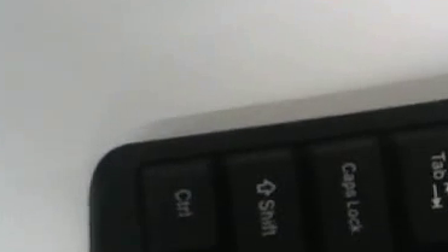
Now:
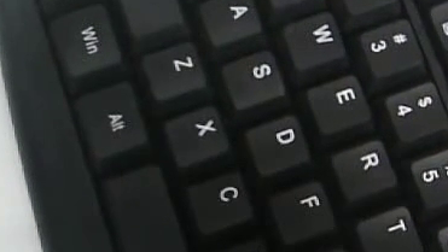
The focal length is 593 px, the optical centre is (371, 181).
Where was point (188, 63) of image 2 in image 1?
out of view
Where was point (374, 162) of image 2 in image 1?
out of view
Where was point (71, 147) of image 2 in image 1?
out of view
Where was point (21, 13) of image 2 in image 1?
out of view
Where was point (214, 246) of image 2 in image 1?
out of view
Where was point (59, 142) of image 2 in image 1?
out of view
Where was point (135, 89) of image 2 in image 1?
out of view
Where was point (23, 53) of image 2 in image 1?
out of view
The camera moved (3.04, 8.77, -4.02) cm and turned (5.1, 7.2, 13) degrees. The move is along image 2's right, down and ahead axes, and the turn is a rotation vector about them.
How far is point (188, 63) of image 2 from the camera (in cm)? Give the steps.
In image 1: out of view, so can't triangulate
Depth ≈ 16.0 cm
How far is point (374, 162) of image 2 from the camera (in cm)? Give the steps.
In image 1: out of view, so can't triangulate
Depth ≈ 15.6 cm
